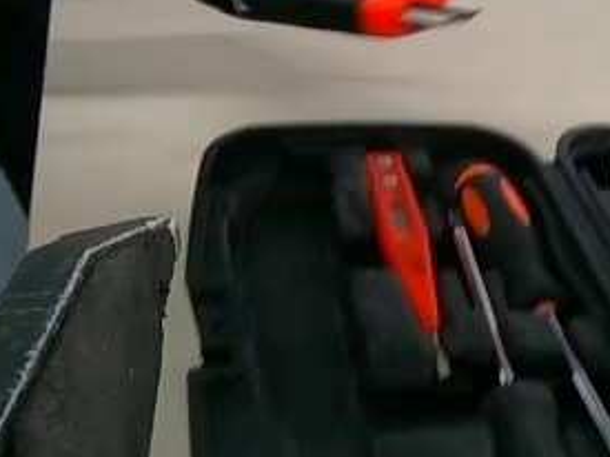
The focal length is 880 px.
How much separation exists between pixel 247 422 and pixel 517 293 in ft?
0.355

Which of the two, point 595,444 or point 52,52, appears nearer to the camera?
point 595,444

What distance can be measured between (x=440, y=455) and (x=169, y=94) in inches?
9.84

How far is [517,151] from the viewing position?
1.188ft

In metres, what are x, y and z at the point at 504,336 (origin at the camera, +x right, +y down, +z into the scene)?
(0.065, 0.035, 0.280)

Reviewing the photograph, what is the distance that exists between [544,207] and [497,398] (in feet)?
0.347

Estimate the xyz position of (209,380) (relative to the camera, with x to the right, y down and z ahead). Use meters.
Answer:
(-0.026, 0.043, 0.251)

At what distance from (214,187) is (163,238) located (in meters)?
0.224

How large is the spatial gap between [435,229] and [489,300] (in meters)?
0.047

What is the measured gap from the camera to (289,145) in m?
0.356

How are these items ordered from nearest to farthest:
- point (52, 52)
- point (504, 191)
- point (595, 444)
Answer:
point (595, 444)
point (504, 191)
point (52, 52)

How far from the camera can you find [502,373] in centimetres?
26.9

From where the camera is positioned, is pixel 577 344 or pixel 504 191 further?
pixel 504 191

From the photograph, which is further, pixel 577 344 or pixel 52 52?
pixel 52 52

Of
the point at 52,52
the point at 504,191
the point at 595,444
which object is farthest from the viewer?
the point at 52,52

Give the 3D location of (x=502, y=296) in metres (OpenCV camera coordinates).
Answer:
(0.069, 0.023, 0.299)

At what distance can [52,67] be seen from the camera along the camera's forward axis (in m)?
0.445

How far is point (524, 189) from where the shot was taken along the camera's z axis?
35.0cm

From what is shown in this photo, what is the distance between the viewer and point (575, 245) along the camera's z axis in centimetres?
31.2

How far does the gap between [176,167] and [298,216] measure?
2.65 inches

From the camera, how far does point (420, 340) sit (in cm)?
27.5

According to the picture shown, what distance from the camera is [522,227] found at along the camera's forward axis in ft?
1.055

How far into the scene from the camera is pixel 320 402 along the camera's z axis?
0.876 feet
